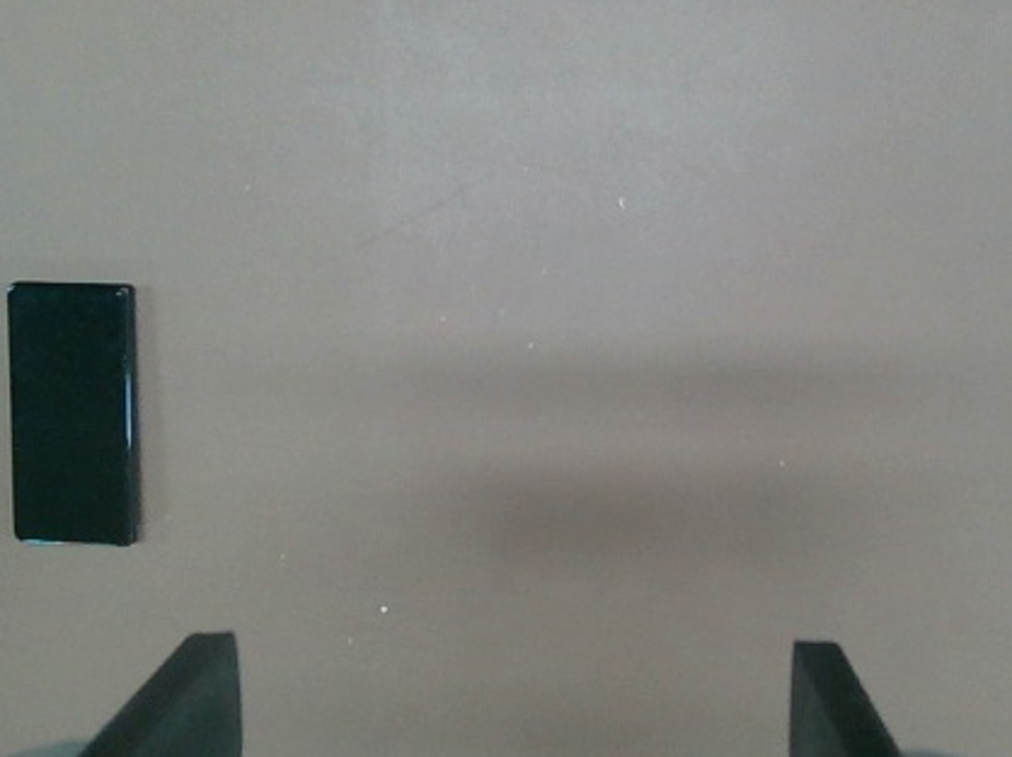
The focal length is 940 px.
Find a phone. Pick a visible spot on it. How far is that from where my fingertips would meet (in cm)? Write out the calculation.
Where the fingertips would meet: at (525, 661), depth: about 16.4 cm
Phone: at (73, 330), depth: about 54.5 cm
Ahead = object depth - fingertip depth = 54.5 - 16.4 = 38.1 cm
Right of the fingertips: about -29.0 cm
Down from the fingertips: about -5.4 cm
Straight-line distance = sqrt(ahead^2 + right^2 + down^2) = sqrt(38.1^2 + (-29.0)^2 + (-5.4)^2) = 48.2 cm
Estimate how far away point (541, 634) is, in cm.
57.1
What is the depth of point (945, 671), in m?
0.570
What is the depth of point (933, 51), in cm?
52.9
